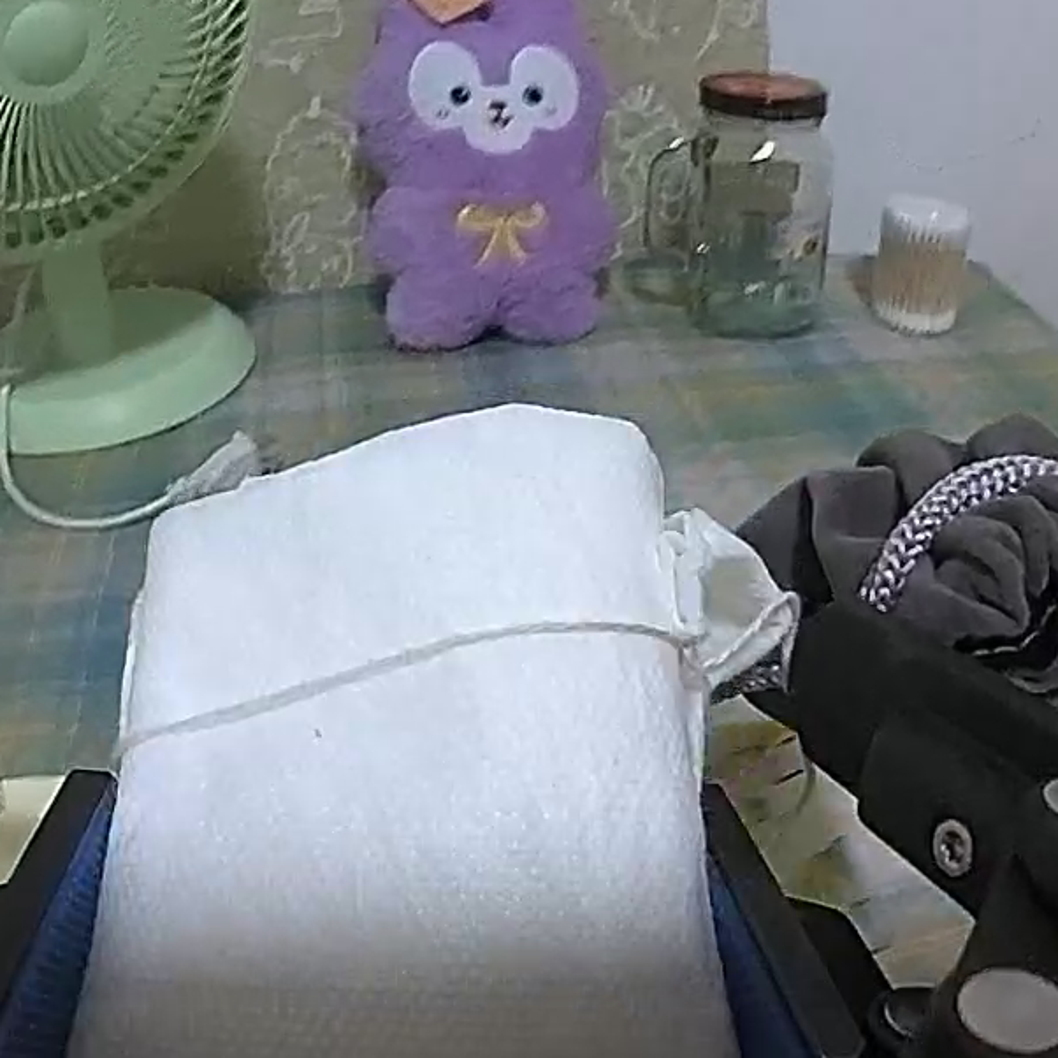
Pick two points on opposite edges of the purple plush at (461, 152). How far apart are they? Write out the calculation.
Real size: about 12.8 cm
Opposite edges: (368, 159), (599, 143)
Size in the image = sqrt((599 - 368)^2 + (159 - 143)^2) = 232 px
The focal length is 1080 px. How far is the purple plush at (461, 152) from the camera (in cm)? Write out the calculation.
Distance from the camera = focal length * real size / size in the image = 1080 * 12.8 / 232 = 59.6 cm
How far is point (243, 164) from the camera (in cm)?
63.5
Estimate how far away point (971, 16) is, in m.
0.59
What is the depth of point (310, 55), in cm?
60.1
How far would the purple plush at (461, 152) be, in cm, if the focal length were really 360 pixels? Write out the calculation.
Distance from the camera = focal length * real size / size in the image = 360 * 12.8 / 232 = 19.9 cm
